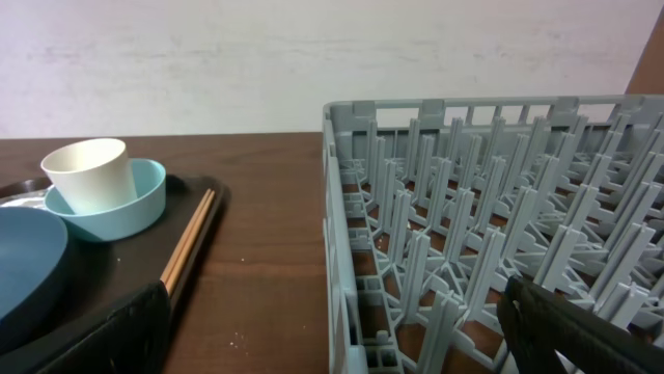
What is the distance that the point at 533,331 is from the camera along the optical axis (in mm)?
81

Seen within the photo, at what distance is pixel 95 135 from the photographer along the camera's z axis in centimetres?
61.4

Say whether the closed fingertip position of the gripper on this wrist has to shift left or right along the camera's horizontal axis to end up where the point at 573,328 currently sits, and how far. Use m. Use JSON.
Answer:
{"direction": "right", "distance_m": 0.050}

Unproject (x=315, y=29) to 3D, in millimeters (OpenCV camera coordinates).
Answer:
(-20, -246, 531)

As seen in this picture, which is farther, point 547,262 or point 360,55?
point 360,55

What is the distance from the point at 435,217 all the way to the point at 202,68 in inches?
17.40

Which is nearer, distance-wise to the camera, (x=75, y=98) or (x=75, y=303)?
(x=75, y=303)

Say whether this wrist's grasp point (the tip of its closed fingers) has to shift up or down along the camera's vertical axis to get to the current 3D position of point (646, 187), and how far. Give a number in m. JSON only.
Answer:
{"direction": "up", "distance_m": 0.033}

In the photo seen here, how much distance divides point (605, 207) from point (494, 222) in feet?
0.448

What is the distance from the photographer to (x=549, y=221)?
35.7 cm

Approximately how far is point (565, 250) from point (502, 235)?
5.1 cm

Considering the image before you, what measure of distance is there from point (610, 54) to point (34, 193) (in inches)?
34.60

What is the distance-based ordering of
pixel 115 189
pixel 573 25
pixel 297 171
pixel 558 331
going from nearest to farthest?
pixel 558 331
pixel 115 189
pixel 297 171
pixel 573 25

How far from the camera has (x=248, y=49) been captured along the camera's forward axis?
54.3 centimetres

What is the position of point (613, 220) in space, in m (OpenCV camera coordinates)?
(0.295, 0.036, 0.345)

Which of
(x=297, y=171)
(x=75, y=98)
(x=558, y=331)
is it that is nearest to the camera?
(x=558, y=331)

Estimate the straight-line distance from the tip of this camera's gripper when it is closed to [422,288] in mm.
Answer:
210

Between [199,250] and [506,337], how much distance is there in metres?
0.312

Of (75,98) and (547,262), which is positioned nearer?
(547,262)

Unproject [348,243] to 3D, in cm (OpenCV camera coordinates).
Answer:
(1.2, 3.6, 20.8)

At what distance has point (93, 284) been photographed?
1.014ft

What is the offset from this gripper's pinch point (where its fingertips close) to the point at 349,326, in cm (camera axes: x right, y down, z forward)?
(1.0, 3.3, 6.6)

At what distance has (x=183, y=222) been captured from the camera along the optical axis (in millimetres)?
385

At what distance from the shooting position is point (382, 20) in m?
0.526

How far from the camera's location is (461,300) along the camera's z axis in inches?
10.73

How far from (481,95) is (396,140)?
22.9cm

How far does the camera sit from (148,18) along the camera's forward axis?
51.7 cm
